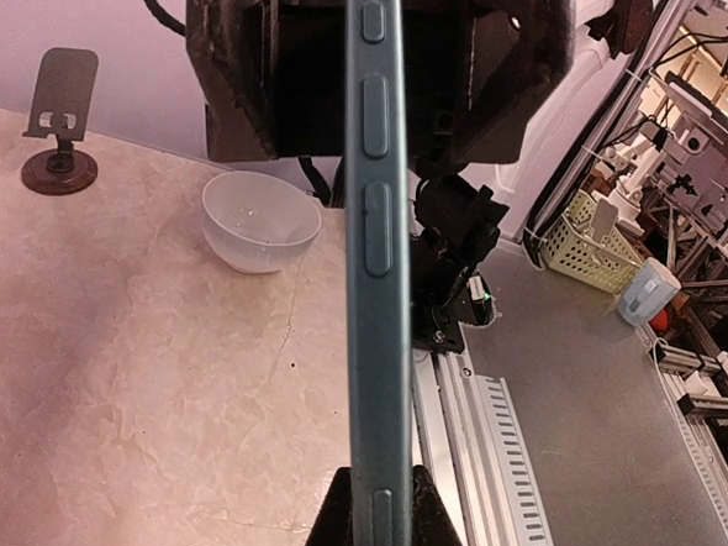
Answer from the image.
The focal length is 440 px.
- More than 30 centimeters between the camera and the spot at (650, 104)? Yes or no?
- Yes.
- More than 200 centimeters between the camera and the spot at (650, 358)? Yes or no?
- No.
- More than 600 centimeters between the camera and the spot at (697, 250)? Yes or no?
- No.
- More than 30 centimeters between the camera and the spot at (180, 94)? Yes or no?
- Yes.
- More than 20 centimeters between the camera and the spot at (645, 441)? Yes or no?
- Yes.
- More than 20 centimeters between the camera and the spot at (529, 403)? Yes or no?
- Yes.
